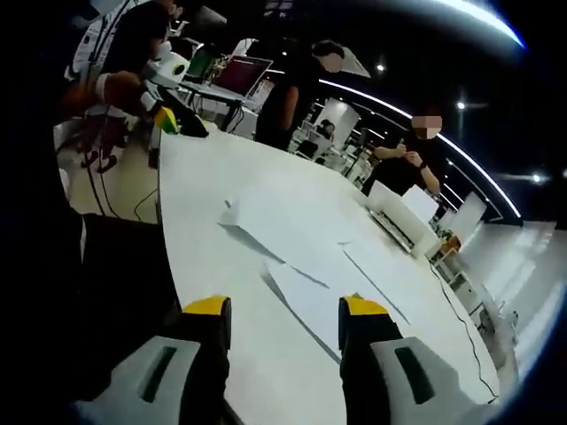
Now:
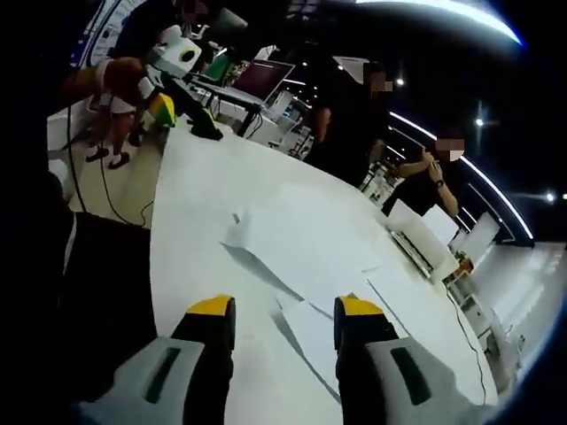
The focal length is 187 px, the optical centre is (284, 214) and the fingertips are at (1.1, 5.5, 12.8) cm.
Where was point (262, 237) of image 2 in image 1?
[251, 216]
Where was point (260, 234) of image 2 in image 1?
[250, 214]
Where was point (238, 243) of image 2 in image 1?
[231, 222]
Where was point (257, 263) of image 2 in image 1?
[246, 235]
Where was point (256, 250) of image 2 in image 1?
[245, 225]
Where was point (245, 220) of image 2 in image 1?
[235, 203]
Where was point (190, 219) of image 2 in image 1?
[192, 206]
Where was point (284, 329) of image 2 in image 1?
[272, 285]
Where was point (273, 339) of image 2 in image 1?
[263, 292]
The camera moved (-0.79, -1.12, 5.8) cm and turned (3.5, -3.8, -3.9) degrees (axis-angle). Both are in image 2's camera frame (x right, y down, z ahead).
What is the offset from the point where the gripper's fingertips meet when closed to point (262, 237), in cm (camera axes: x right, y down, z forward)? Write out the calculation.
Match in image 1: (251, 216)
Lens distortion: small
Corrected for the turn = (251, 216) rotated by (-3.5, 3.8, 3.9) degrees = (263, 226)
Parallax in y = 226 − 237 = -11 px
Pixels from centre = 226 − 214 = 12 px
Depth = (focal length × move down − pixels from centre × move ahead) ÷ parallax = (187 × (-1.12) − 12 × 5.8) ÷ (-11) = (-209.44 − 69.6) ÷ (-11) = -279.04 ÷ (-11) = 25.4 cm
Right of the camera = (x − centre x) × depth ÷ focal length = (262 − 284) × 25.4 ÷ 187 = -3.0 cm
Down from the camera = (y − centre y) × depth ÷ focal length = (237 − 214) × 25.4 ÷ 187 = 3.1 cm
Offset = (right, down, depth) − fingertips = (-3.0, 3.1, 25.4) − (1.1, 5.5, 12.8) = (-4.1, -2.4, 12.6) cm
If I closed now, would that point be between the fingertips? no
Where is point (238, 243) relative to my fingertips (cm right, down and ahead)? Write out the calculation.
Match in image 1: (231, 222)
Lens distortion: too large to triangulate
Estimated depth ≈ 21.2 cm
Right of the camera = (x − centre x) × depth ÷ focal length = (238 − 284) × 21.2 ÷ 187 = -5.2 cm
Down from the camera = (y − centre y) × depth ÷ focal length = (243 − 214) × 21.2 ÷ 187 = 3.3 cm
Offset = (right, down, depth) − fingertips = (-5.2, 3.3, 21.2) − (1.1, 5.5, 12.8) = (-6.3, -2.2, 8.4) cm
If I closed now, would that point be between the fingertips? no
